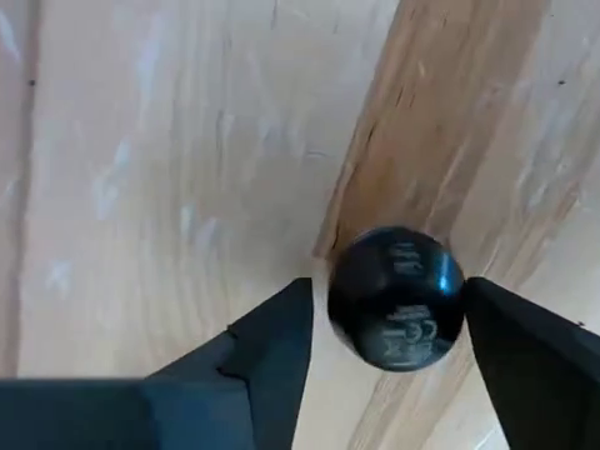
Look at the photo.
<question>Measure the width of the black cap @ x=396, y=300 from the image. Roughly is fine.</question>
<answer>3 cm</answer>
